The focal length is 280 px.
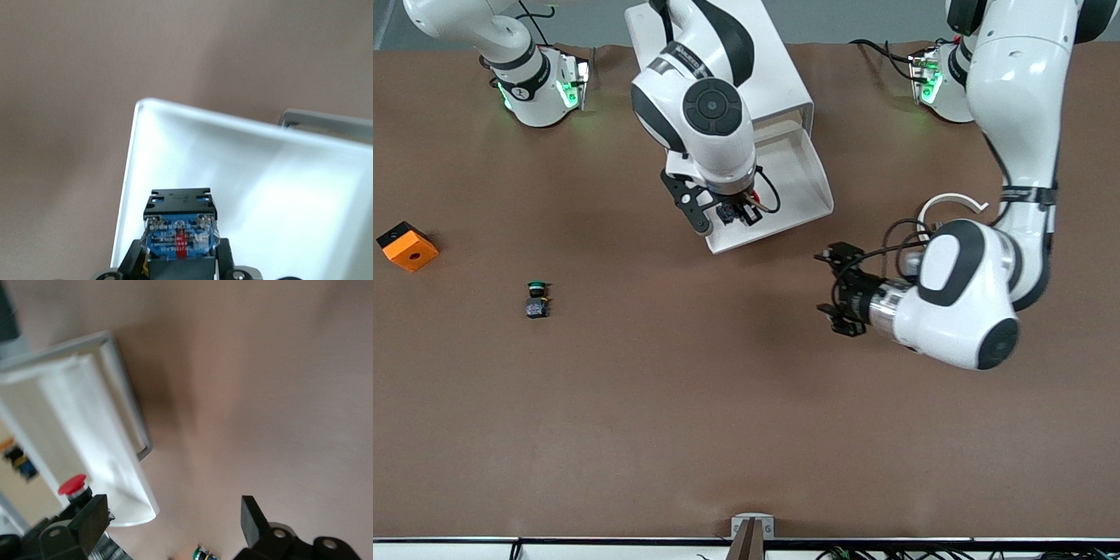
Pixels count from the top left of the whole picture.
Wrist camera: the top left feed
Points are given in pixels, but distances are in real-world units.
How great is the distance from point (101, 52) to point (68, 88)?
57 millimetres

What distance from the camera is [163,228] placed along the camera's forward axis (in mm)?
128

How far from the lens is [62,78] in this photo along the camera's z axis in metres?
0.330

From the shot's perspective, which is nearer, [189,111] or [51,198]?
[189,111]

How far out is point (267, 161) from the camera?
228mm

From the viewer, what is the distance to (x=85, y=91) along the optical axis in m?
0.335

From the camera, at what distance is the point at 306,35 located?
33.7cm

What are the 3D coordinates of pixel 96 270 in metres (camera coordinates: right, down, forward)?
(-0.123, 0.179, 0.377)

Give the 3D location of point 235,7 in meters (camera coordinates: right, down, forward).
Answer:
(0.056, -0.154, 0.326)

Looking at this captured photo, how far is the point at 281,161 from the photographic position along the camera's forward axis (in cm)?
22.6

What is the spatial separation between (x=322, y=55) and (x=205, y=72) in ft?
0.486

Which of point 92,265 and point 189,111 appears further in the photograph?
point 92,265

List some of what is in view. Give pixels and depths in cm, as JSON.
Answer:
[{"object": "white tray", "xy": [305, 194], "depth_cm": 23.0}]

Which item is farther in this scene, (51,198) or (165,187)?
(51,198)

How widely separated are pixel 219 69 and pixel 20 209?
30.4 centimetres

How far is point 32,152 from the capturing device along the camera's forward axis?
343 mm

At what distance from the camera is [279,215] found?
0.782 ft

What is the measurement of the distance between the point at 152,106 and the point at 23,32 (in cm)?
21.8
